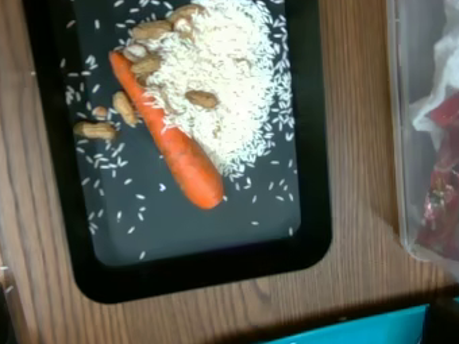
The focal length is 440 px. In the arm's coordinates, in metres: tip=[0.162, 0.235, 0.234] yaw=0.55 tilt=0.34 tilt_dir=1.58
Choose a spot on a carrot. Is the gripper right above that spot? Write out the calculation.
Carrot: at (195, 173)
Spot straight below the gripper: (157, 152)
Gap right in the picture: about 0.025 m
Gap up in the picture: about -0.012 m
Picture right, in the arm's axes = (cos(yaw), sin(yaw)) = (cos(0.55), sin(0.55)) = (0.853, 0.523)
Picture up, in the arm's axes = (-sin(yaw), cos(yaw)) = (-0.523, 0.853)
Move = gap right * picture right + gap up * picture up = 0.025 * (0.853, 0.523) + (-0.012) * (-0.523, 0.853) = (0.028, 0.003) m
New position = tip + move = (0.162, 0.235) + (0.028, 0.003) = (0.190, 0.238) m
Length of the move = sqrt(0.028^2 + 0.003^2) = 0.028 m
Lined up (within 0.02 m)? 0.028 >= 0.02, so no
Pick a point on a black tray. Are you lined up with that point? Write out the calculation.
Black tray: at (243, 240)
Spot straight below the gripper: (157, 152)
Gap right in the picture: about 0.068 m
Gap up in the picture: about -0.072 m
Picture right, in the arm's axes = (cos(yaw), sin(yaw)) = (cos(0.55), sin(0.55)) = (0.853, 0.523)
Picture up, in the arm's axes = (-sin(yaw), cos(yaw)) = (-0.523, 0.853)
Move = gap right * picture right + gap up * picture up = 0.068 * (0.853, 0.523) + (-0.072) * (-0.523, 0.853) = (0.096, -0.026) m
New position = tip + move = (0.162, 0.235) + (0.096, -0.026) = (0.258, 0.209) m
Length of the move = sqrt(0.096^2 + (-0.026)^2) = 0.099 m
Lined up (within 0.02 m)? 0.099 >= 0.02, so no
